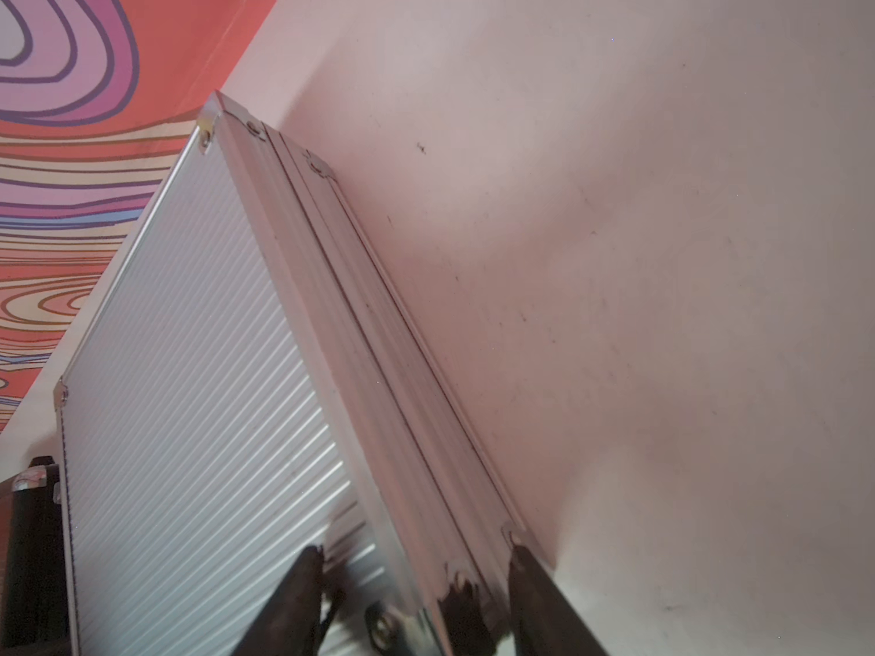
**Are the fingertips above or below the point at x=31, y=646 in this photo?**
Above.

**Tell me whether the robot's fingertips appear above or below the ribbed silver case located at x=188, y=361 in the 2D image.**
Below.

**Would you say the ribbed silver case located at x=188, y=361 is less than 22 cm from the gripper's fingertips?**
Yes.

